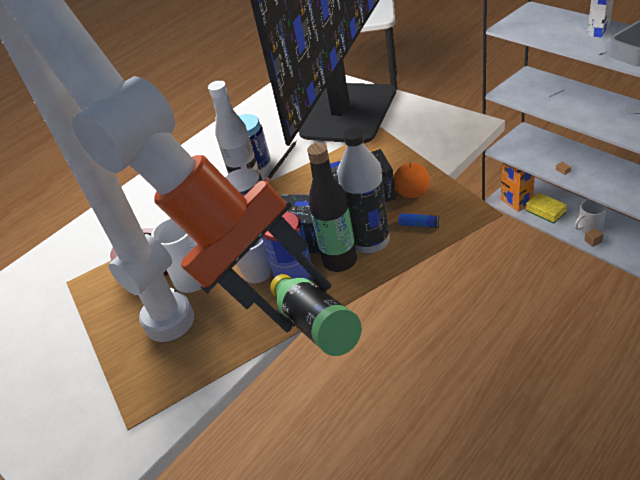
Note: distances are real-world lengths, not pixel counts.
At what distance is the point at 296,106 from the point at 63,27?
0.597 meters

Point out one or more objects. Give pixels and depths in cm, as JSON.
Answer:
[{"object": "monitor", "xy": [314, 59], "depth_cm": 120.3}, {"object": "bottle", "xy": [317, 314], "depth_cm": 66.7}]

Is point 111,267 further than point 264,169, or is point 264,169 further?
point 264,169

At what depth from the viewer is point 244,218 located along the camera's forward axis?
66.3 cm

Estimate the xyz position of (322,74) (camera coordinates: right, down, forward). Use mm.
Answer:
(5, -319, 1248)

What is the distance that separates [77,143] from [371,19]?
2.018 meters

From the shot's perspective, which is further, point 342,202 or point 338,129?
point 338,129

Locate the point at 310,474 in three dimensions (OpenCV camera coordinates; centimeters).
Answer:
(-2.5, 62.4, 172.4)

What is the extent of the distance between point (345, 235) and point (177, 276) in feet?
0.949

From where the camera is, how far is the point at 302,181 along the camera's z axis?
1277 mm

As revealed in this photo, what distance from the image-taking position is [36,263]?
1.232 m

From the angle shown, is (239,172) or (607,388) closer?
(239,172)

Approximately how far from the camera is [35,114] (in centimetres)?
346.9

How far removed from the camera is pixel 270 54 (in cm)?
103.7

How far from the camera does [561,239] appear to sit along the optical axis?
2.180 m

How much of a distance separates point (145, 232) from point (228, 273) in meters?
0.538

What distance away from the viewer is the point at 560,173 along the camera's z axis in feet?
6.829

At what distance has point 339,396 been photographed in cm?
188.4
